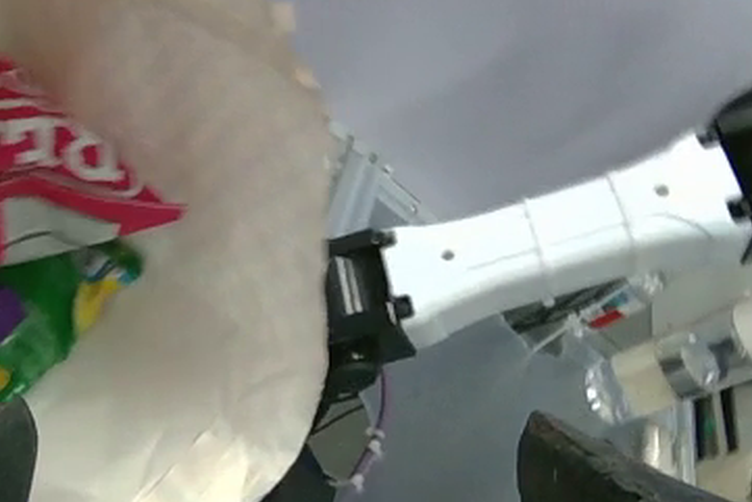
The green packet is, relative to the gripper in this image, on the left.
The bag near (196, 386) is placed, relative to the green packet, to the right in this shot.
The vertical direction in the picture that takes the bag near (196, 386) to the green packet is up.
